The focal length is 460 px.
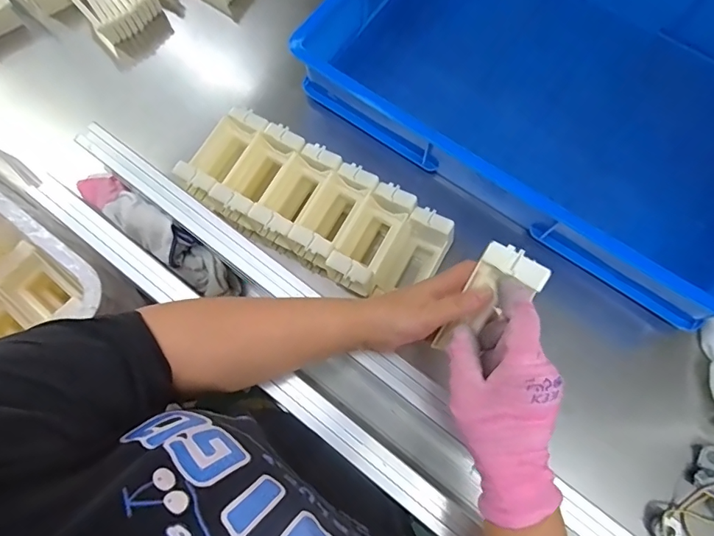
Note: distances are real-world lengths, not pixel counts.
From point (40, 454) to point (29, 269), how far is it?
13.90 inches

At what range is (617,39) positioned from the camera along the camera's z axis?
67.4cm

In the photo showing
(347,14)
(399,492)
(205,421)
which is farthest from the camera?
(347,14)

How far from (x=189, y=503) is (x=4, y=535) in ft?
0.252

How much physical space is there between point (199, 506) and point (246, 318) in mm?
146

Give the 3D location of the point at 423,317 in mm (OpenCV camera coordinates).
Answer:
(52, 38, 356)

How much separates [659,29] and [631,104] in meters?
0.116

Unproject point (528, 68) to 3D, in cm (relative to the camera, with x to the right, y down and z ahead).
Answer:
(25.0, -29.2, 67.1)

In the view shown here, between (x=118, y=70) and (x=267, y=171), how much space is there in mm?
373

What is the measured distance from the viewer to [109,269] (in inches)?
18.94

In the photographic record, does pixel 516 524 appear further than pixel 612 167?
No

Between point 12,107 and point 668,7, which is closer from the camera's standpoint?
point 668,7

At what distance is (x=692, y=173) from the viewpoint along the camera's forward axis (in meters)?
0.618

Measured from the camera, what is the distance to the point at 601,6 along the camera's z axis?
2.223 ft

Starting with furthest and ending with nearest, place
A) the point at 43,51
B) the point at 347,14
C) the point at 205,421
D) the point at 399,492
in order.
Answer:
the point at 43,51, the point at 347,14, the point at 399,492, the point at 205,421

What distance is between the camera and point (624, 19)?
67.2 centimetres

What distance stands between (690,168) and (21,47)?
1003 mm

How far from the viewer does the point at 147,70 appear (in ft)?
2.459

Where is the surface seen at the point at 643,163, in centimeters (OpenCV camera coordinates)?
(39.7, -14.4, 63.6)

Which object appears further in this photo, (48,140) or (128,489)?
(48,140)

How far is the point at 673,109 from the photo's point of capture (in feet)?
2.139

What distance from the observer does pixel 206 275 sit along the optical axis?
51.0 cm

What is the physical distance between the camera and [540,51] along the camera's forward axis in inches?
26.51
